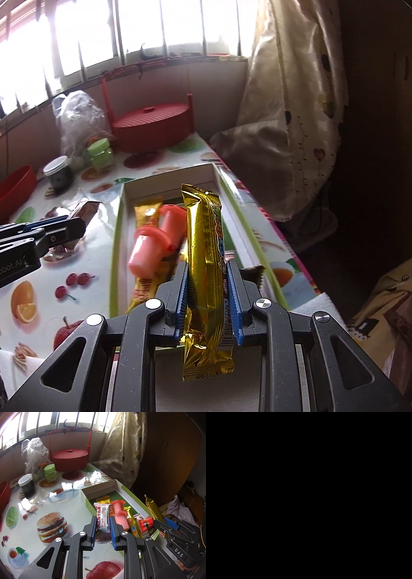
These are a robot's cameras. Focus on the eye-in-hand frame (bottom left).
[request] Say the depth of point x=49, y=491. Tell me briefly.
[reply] Maybe 24.4 cm.
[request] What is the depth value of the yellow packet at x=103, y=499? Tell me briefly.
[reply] About 22.0 cm from the camera.
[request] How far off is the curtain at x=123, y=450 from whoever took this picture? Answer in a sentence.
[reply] The depth is 51.5 cm.
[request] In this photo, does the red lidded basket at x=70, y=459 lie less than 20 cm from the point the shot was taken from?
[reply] No
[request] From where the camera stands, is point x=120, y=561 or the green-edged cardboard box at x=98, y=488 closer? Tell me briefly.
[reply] Point x=120, y=561, by the look of it.
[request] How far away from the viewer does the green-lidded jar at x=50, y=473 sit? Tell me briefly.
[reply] 25.5 cm, roughly.
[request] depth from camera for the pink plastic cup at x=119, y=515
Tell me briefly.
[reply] About 17.9 cm from the camera.
